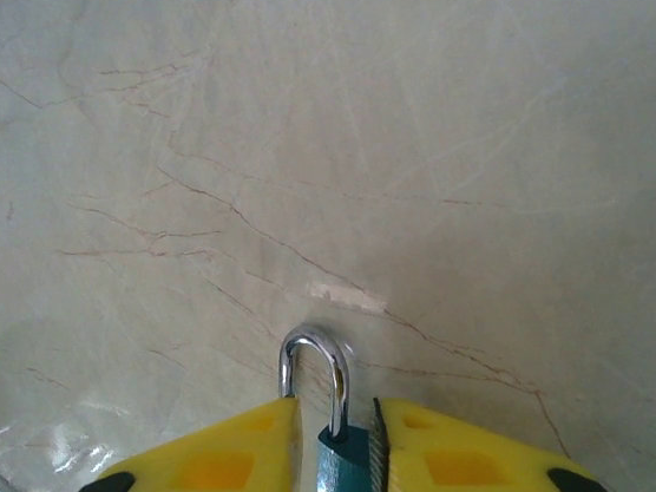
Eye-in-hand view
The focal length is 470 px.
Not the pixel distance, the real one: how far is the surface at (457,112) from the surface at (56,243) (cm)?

14.9 centimetres

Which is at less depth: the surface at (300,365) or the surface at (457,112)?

the surface at (457,112)

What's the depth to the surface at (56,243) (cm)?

16.5 centimetres

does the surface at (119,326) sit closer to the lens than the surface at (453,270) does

no

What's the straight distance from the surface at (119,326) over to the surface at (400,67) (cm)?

12.5 centimetres

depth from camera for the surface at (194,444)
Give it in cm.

7.2 centimetres

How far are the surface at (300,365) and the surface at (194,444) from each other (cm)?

4.5 centimetres

